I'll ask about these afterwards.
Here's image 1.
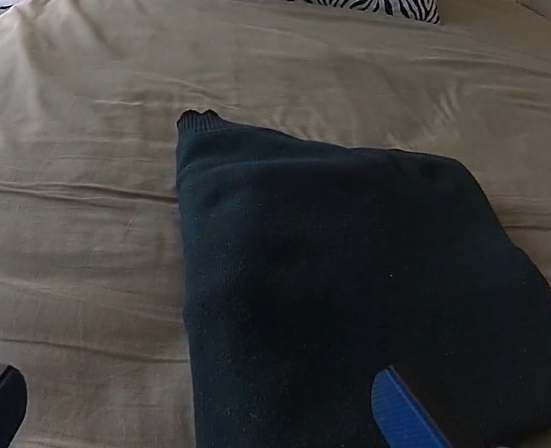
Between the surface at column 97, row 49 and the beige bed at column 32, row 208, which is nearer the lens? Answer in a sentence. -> The beige bed at column 32, row 208 is nearer the lens.
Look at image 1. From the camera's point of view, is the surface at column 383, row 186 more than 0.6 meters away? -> No.
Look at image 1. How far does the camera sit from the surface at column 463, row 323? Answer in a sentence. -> It's 0.231 meters away.
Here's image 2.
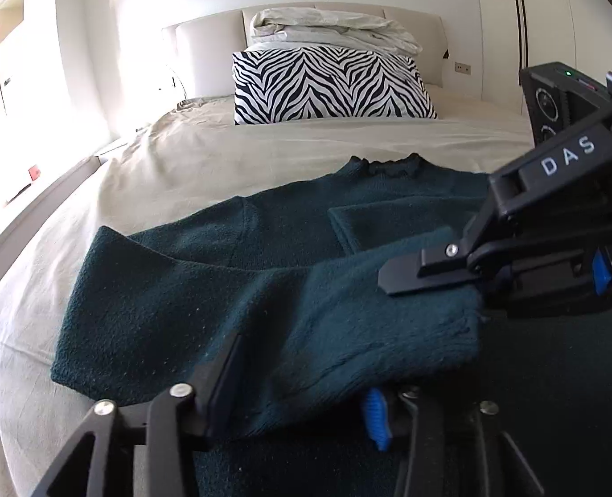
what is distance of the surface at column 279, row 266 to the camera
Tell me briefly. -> Somewhere near 0.200 meters.
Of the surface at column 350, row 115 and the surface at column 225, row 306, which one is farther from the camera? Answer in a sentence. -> The surface at column 350, row 115 is farther.
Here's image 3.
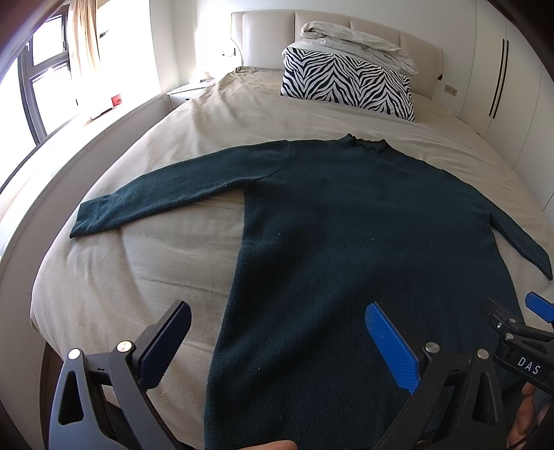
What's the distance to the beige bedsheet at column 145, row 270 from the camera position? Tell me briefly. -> Looks like 0.220 meters.
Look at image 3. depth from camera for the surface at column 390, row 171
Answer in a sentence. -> It's 0.356 meters away.
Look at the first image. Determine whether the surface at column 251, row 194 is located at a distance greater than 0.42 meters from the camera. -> No.
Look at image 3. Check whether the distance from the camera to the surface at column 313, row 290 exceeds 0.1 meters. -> Yes.
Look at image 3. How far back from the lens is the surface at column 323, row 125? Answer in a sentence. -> I'd estimate 0.495 meters.
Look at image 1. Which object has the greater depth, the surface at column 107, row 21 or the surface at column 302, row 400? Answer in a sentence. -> The surface at column 107, row 21 sits farther back.
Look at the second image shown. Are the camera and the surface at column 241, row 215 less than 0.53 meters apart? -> Yes.
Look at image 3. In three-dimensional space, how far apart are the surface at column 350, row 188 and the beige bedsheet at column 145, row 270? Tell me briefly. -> Best guess: 0.314 meters.
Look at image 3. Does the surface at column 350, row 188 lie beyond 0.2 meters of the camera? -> Yes.
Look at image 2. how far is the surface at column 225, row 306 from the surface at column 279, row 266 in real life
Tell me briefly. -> Just about 0.066 meters.
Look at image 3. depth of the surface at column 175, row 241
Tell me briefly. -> Looks like 0.248 meters.
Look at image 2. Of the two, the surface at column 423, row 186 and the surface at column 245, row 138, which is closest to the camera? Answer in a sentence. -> It's the surface at column 423, row 186.
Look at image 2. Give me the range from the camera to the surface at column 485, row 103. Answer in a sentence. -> I'd say 0.999 meters.
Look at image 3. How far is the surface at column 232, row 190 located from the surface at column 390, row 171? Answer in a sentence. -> I get 0.298 meters.
